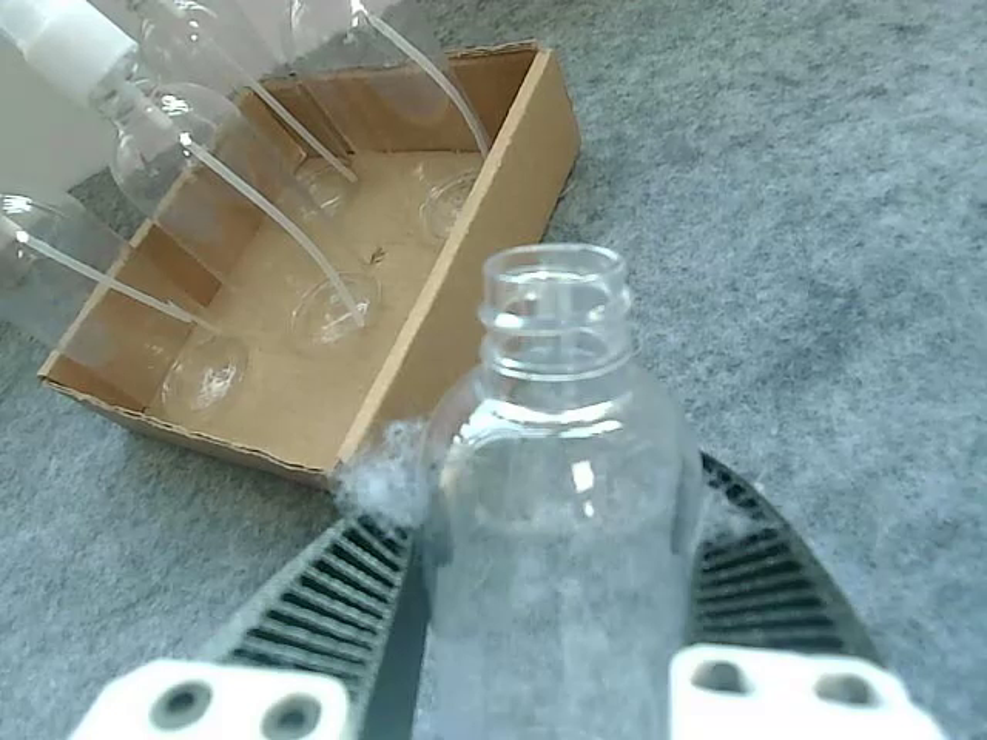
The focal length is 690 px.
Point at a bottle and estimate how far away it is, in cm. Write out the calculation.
Location: (193, 165)
Endpoints: (140, 208), (235, 107)
Size in the image = sqrt((235 - 140)^2 + (208 - 107)^2) = 139 px
Actual size: about 4.0 cm
Depth = focal length * actual size / size in the image = 690 * 4.0 / 139 = 19.9 cm
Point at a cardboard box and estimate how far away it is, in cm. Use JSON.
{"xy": [303, 412], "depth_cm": 24.2}
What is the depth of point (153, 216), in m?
0.204
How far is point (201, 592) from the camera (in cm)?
22.1
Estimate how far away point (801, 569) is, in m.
0.096
